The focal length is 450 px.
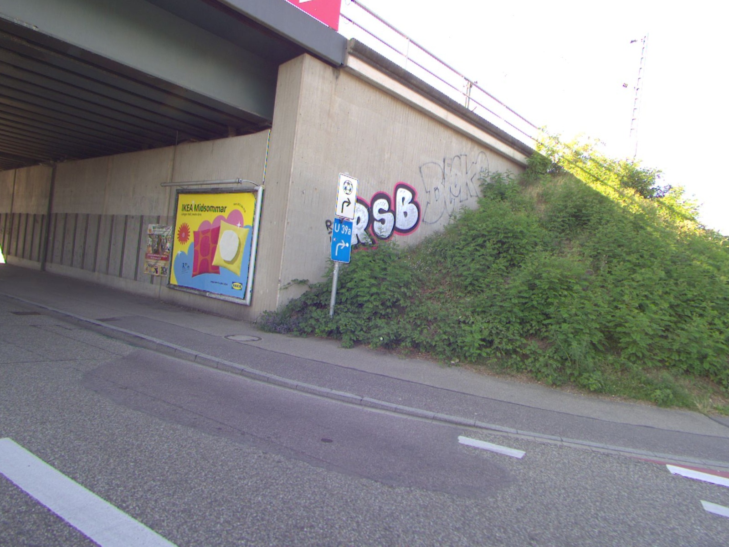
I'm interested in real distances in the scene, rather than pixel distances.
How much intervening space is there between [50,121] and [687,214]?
65.5 ft

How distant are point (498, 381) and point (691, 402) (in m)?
3.03

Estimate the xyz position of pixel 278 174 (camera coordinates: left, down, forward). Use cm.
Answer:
(200, -222, 1064)

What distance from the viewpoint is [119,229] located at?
1568cm

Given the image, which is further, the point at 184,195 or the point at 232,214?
the point at 184,195

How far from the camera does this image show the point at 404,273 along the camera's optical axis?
36.2 feet

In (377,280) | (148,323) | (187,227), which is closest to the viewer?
(148,323)

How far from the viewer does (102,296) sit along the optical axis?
13472mm

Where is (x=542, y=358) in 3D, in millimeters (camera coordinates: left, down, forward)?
(-3132, 1436, 7716)

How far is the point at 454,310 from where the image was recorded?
9.56m

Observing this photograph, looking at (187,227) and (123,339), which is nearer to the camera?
(123,339)

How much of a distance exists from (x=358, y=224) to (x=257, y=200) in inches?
102

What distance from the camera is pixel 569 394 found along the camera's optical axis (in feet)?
23.1

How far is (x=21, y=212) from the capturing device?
73.2 ft

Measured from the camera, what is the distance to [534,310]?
8.65 meters

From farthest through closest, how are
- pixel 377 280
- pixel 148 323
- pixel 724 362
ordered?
pixel 377 280 > pixel 148 323 > pixel 724 362

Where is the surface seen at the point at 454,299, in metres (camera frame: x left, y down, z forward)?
(-2.04, 0.57, 10.09)

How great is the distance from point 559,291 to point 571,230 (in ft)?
13.5

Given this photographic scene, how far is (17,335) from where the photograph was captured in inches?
307

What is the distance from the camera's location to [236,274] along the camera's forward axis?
36.6 feet

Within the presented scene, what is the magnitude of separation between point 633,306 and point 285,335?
6.69m

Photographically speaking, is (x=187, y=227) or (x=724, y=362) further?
(x=187, y=227)

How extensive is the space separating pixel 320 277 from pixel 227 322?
7.83 feet
